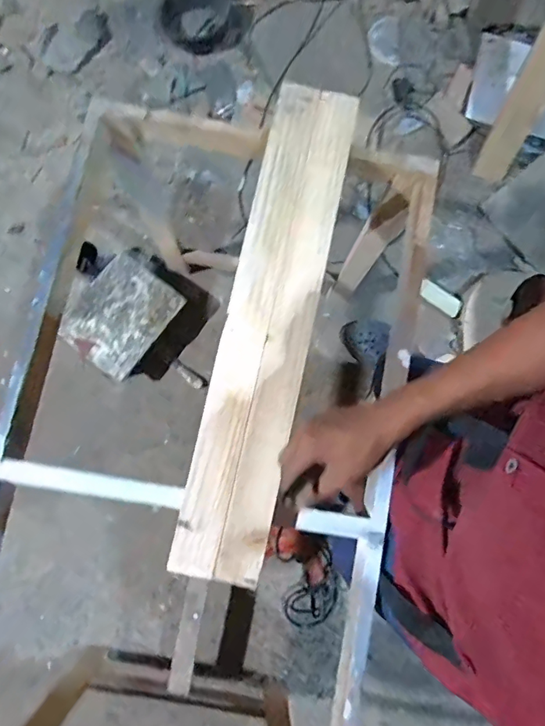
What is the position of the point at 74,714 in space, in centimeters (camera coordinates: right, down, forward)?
(-57.7, 102.3, 133.8)

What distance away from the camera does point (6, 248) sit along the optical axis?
1.489 meters

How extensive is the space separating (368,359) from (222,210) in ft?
2.251

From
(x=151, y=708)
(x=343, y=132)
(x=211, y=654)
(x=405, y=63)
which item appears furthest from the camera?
(x=405, y=63)

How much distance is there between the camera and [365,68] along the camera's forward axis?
166.9cm

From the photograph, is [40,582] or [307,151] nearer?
[307,151]

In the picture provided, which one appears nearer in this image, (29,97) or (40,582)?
(40,582)

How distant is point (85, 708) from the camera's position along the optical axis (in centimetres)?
135.9

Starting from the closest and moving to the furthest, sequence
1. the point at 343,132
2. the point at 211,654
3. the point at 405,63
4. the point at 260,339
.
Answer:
the point at 260,339
the point at 343,132
the point at 211,654
the point at 405,63

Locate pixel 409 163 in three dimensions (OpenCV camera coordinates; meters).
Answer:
(0.217, -0.317, 0.730)

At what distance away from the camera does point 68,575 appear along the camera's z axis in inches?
53.18

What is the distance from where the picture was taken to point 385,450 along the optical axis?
44.0 cm

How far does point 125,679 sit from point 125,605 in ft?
0.632

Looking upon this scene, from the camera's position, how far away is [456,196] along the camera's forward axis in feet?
5.413

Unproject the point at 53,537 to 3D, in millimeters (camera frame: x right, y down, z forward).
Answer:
(-644, 514, 1354)

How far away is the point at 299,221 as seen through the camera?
69.0cm

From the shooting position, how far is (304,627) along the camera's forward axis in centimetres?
135.3

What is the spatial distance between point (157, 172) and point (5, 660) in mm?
1514

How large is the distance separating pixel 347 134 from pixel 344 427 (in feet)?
1.618

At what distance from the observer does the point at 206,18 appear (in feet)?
5.465

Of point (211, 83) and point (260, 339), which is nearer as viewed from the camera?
point (260, 339)

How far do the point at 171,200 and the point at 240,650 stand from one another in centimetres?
140.9

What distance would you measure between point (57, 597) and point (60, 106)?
5.509ft
